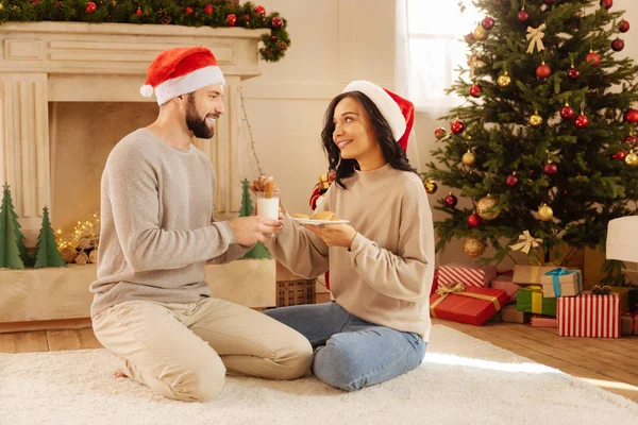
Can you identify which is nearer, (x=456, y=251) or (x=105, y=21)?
(x=105, y=21)

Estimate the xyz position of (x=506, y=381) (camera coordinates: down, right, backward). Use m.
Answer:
(0.56, 0.62, -2.62)

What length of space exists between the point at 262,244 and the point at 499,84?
1.44 metres

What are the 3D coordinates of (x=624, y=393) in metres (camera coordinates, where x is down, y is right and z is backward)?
(0.60, 1.01, -2.60)

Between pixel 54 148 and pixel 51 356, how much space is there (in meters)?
1.53

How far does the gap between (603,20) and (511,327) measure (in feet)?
5.30

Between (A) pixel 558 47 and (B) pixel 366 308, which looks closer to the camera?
(B) pixel 366 308

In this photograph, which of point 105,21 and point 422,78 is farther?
point 422,78

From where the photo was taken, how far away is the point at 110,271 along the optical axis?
8.41 ft

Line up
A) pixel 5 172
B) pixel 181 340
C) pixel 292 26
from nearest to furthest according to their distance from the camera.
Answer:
pixel 181 340 < pixel 5 172 < pixel 292 26

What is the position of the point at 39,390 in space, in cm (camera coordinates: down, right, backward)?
(57, -89, -253)

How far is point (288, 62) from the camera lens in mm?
4707

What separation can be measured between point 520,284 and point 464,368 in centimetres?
137

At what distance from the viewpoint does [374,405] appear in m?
2.34

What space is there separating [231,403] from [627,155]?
2.43m

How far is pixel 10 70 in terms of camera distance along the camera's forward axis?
3674 mm

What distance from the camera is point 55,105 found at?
414cm

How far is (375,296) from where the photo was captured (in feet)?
8.82

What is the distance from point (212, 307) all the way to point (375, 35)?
271cm

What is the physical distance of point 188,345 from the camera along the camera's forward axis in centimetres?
237

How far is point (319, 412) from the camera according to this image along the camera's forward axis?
2273mm

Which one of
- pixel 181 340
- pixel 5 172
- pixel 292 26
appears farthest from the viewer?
pixel 292 26

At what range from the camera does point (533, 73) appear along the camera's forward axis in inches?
158
